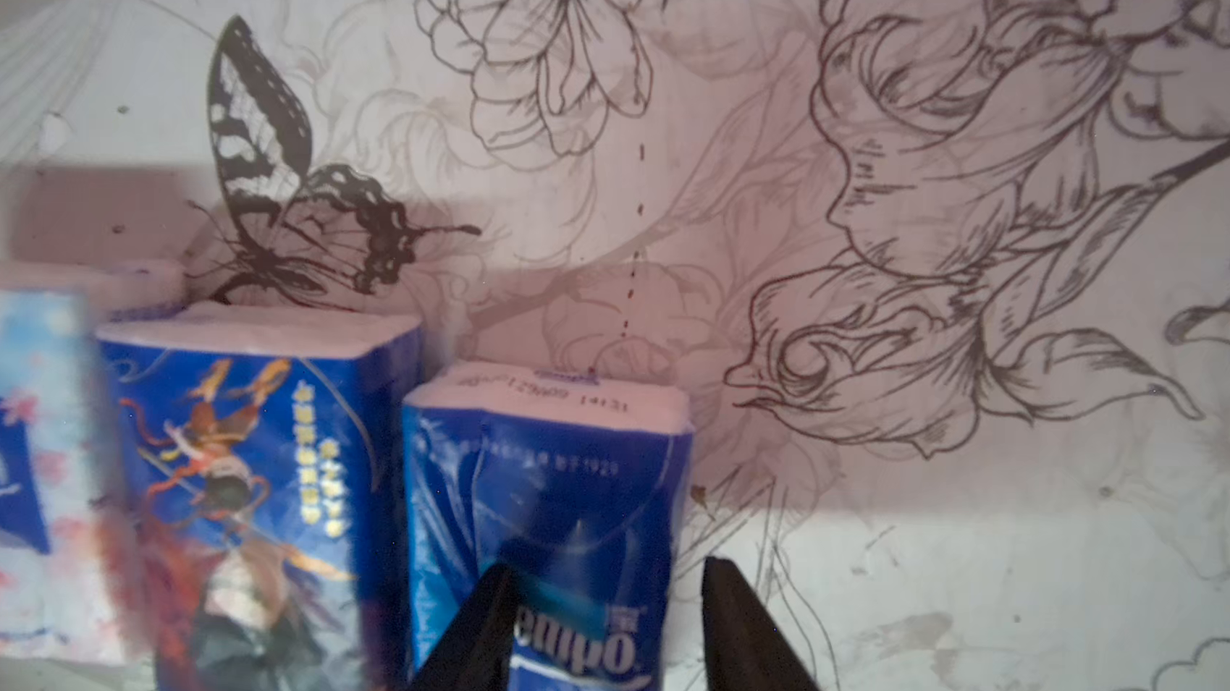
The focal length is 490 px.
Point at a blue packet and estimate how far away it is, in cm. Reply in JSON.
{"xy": [546, 461], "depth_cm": 7.8}
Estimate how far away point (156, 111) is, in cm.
10.6
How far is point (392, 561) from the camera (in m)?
0.094
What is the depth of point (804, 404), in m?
0.104
